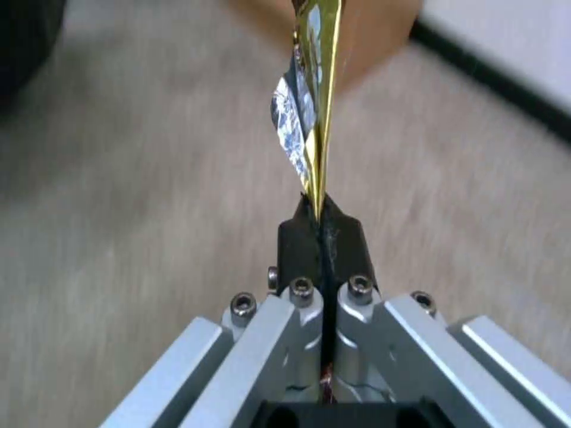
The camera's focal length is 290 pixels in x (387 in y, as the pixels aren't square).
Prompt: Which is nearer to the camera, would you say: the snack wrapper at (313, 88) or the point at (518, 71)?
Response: The snack wrapper at (313, 88)

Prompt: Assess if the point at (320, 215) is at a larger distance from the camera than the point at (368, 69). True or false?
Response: False

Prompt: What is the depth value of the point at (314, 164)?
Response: 133 mm

